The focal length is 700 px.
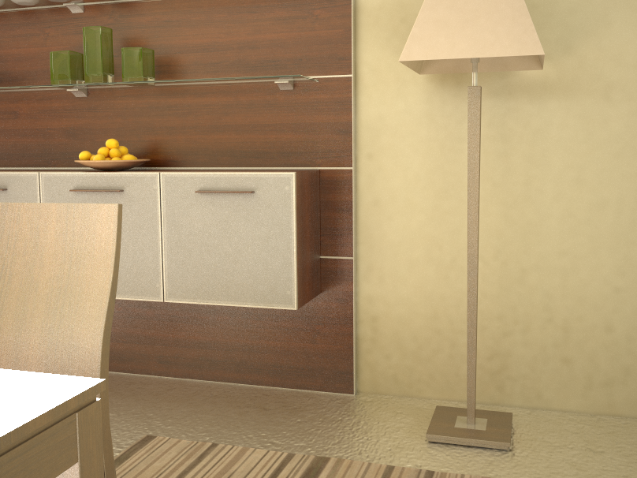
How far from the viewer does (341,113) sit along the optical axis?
309 centimetres

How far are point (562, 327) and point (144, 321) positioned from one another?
6.49 feet

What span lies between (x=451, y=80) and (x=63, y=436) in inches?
93.9

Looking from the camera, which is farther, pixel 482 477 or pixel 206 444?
pixel 206 444

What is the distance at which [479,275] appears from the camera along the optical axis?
304 centimetres

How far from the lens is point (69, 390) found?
1019 mm

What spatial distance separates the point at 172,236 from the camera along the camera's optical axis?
3.02 metres

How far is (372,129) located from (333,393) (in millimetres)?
1224

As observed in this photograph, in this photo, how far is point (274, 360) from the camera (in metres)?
3.33

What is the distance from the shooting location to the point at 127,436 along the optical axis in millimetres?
2812

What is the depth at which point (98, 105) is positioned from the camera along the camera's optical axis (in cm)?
344

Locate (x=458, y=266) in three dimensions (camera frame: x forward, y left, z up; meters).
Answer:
(3.06, -0.61, -0.12)

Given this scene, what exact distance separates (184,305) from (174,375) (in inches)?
14.2

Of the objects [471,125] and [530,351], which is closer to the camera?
[471,125]

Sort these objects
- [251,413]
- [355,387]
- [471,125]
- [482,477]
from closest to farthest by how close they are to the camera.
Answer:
[482,477], [471,125], [251,413], [355,387]

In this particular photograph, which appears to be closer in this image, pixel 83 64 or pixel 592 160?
pixel 592 160

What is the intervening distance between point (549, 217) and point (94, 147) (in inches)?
86.2

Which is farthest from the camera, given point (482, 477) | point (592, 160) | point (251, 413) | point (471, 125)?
point (251, 413)

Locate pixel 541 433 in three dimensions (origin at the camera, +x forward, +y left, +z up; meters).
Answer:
(2.79, -0.88, -0.77)

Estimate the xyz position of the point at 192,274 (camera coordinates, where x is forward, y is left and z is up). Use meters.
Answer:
(3.02, 0.54, -0.15)

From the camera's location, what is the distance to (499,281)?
3019 millimetres

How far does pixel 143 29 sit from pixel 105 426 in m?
2.32

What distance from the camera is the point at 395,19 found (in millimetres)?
3003
